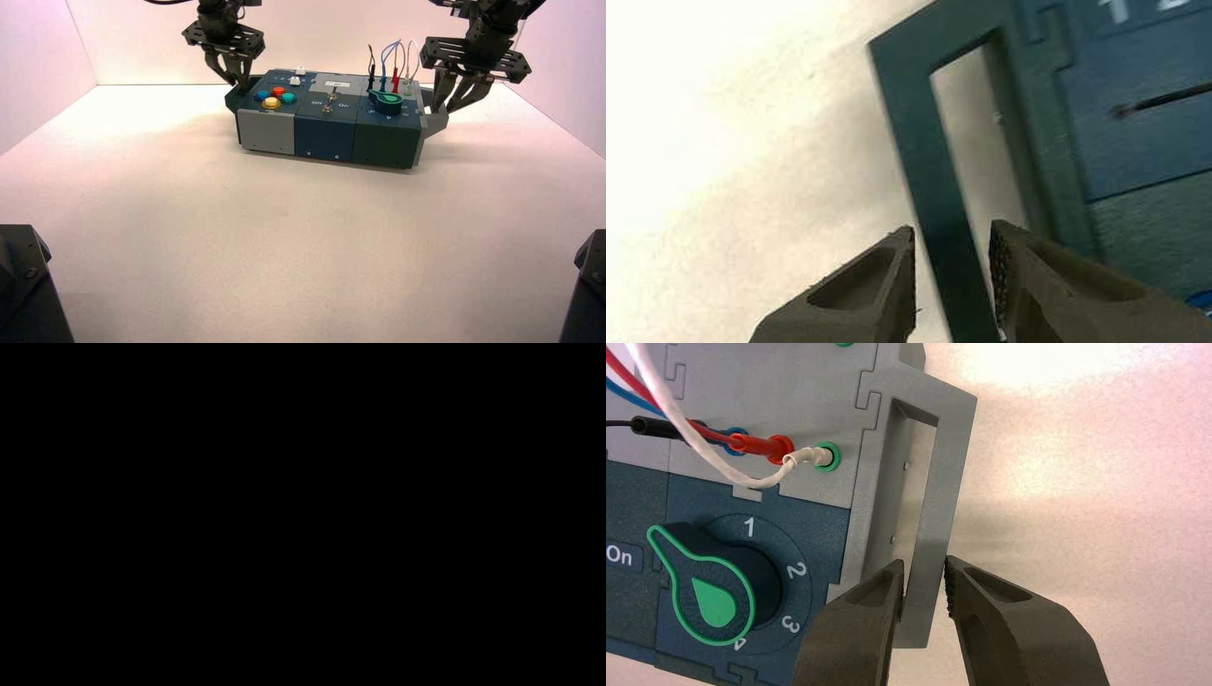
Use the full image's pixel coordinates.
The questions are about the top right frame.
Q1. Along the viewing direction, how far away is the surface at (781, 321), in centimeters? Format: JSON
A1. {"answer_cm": 8.5}

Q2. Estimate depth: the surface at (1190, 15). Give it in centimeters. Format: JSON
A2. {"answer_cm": 13.6}

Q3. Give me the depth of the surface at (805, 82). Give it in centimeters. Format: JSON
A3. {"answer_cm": 23.3}

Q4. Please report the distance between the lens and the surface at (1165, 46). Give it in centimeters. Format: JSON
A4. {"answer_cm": 13.7}

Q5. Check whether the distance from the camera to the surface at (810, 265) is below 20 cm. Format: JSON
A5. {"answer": false}

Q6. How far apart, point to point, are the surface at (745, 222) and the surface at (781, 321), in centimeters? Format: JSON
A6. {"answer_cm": 16.7}

